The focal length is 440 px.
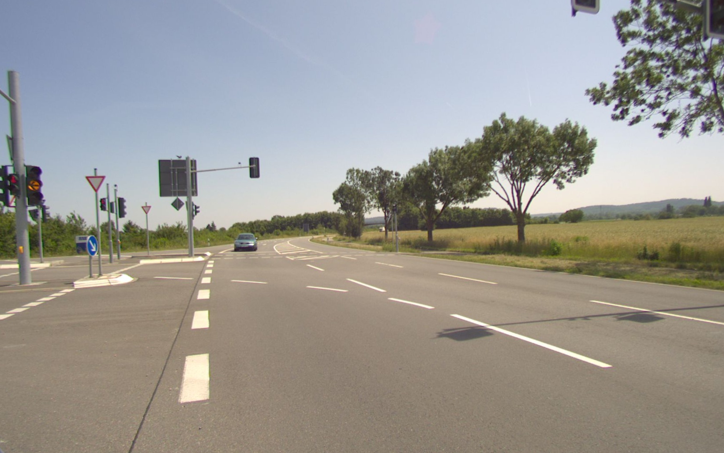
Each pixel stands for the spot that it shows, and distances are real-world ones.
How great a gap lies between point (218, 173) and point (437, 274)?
1742 cm

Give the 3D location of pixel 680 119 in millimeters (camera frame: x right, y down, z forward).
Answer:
(14616, -4763, 21121)

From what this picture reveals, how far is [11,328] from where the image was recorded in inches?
276

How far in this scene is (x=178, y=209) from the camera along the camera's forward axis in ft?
88.6

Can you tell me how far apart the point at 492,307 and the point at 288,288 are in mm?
5532

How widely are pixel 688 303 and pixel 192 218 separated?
81.8ft

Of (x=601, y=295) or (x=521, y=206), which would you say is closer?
(x=601, y=295)

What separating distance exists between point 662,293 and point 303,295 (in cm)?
829

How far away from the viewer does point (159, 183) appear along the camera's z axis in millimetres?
26735

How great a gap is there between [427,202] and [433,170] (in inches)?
139

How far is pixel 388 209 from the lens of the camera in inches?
2142

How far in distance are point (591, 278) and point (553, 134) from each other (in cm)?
1957

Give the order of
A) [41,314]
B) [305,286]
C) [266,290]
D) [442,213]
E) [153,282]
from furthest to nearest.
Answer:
1. [442,213]
2. [153,282]
3. [305,286]
4. [266,290]
5. [41,314]

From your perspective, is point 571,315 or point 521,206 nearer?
point 571,315

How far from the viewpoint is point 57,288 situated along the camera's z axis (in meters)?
12.2

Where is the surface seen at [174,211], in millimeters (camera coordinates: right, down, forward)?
(-11714, -899, 26982)

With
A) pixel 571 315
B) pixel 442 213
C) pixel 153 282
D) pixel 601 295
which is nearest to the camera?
pixel 571 315

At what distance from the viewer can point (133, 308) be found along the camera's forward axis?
870 cm

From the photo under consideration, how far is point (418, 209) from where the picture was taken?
5075 cm

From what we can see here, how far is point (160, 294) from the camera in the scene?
10611mm

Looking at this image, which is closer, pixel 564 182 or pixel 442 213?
pixel 564 182

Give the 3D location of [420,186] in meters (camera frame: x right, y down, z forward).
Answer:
(6.08, -4.09, 46.79)

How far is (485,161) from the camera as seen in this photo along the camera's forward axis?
33613mm
